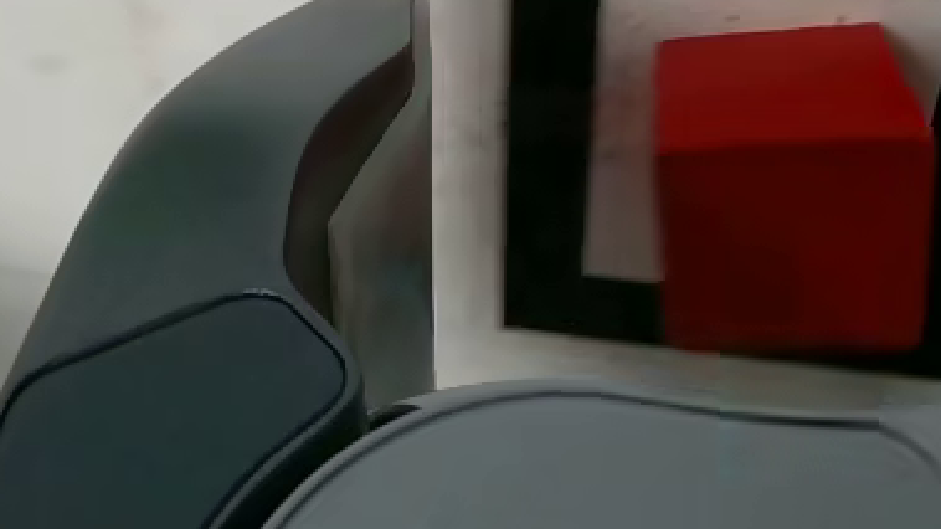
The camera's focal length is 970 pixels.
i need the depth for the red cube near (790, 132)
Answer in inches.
The camera is 5.6 inches from the red cube near (790, 132).

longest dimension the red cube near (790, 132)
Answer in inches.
Around 2.1 inches, longest side.

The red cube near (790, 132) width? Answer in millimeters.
I'd say 38 millimeters.

